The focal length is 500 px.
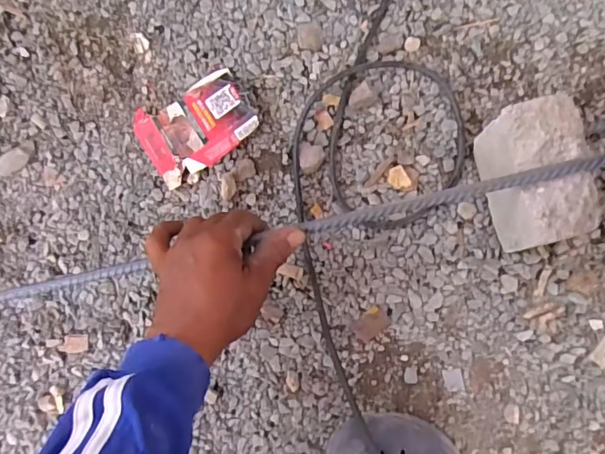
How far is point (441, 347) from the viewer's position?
0.468 meters

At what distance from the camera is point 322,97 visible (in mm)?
481

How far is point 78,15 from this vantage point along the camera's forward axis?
50.8 centimetres

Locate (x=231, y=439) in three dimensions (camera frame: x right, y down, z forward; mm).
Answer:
(-68, 200, 471)

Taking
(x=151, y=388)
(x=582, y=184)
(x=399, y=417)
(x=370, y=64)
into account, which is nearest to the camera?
(x=151, y=388)

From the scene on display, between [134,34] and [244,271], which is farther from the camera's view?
[134,34]

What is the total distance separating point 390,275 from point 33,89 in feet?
1.331

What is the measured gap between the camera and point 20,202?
497mm

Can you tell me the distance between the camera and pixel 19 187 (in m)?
0.499

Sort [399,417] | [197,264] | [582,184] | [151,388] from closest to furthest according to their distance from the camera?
[151,388] → [197,264] → [582,184] → [399,417]

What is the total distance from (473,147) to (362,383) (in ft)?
0.788

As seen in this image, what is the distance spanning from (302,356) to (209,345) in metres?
0.161

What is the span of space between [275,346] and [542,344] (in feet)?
0.778

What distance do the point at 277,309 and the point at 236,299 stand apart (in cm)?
13.2

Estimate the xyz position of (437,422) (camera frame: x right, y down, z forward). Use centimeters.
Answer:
(12.1, 17.7, 46.2)

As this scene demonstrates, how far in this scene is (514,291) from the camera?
46.2 centimetres

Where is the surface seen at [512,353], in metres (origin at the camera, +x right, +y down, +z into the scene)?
(0.187, 0.113, 0.463)

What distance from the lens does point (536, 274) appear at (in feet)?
1.510

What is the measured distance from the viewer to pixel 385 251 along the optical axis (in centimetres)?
47.1

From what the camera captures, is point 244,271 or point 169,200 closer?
point 244,271

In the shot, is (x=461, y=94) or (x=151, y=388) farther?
(x=461, y=94)

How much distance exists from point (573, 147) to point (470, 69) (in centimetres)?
13.5

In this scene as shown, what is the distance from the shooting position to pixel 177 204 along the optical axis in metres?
0.485
